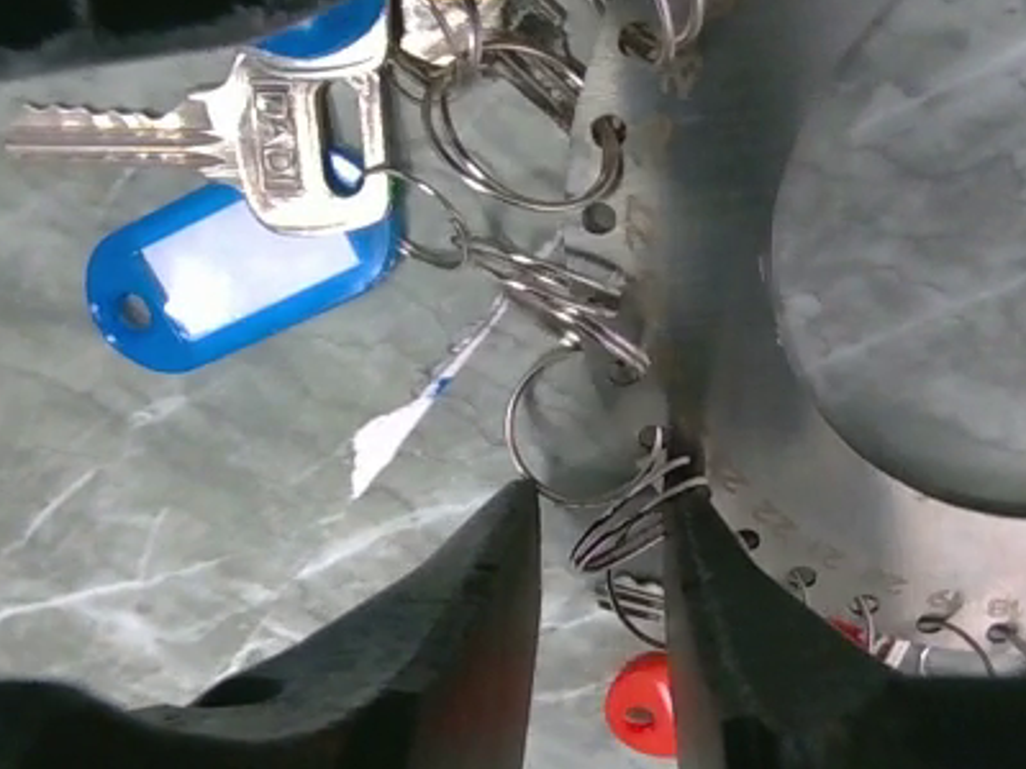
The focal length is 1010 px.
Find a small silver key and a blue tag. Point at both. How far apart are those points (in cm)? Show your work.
Small silver key: pixel (247, 129), depth ≈ 13.1 cm
Blue tag: pixel (191, 283), depth ≈ 14.0 cm
Difference in the image plane ≈ 2.2 cm
Depth difference = 14.0 - 13.1 = 0.9 cm
Distance = √(difference in the image plane² + depth difference²) = √(2.2² + 0.9²) = 2.4 cm
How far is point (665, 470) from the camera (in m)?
0.152
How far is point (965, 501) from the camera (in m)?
0.154
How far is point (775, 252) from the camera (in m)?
0.136
